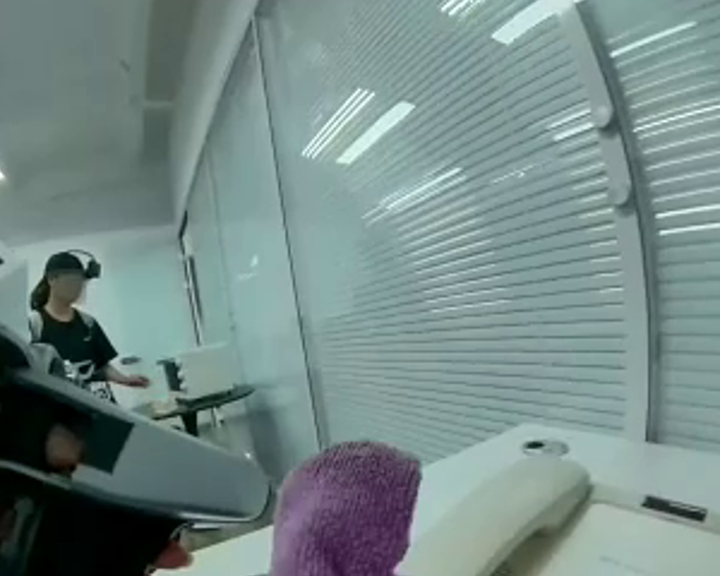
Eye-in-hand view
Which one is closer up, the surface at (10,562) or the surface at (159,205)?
the surface at (10,562)
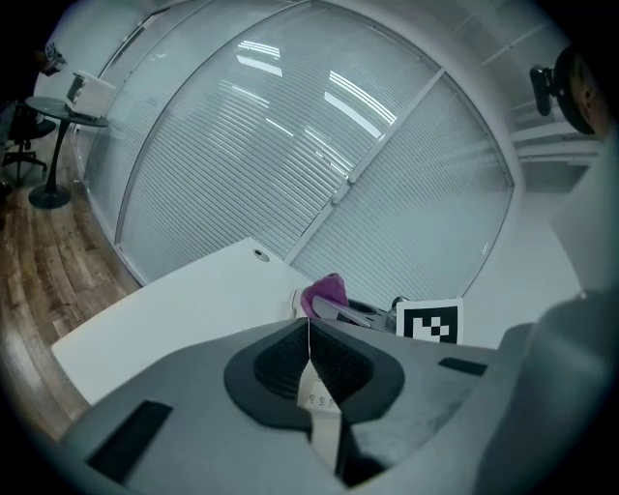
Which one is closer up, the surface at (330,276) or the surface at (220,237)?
the surface at (330,276)
